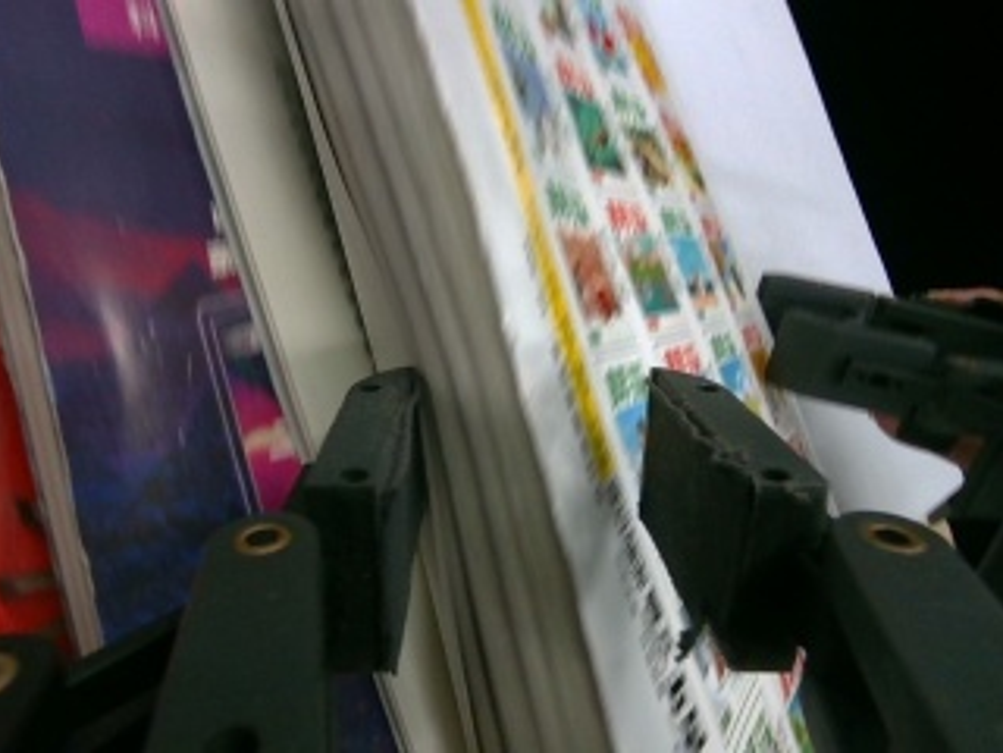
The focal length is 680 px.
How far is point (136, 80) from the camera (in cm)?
10.9
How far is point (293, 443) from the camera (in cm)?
11.0
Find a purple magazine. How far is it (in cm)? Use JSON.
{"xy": [177, 443], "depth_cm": 9.8}
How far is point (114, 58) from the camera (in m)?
0.107
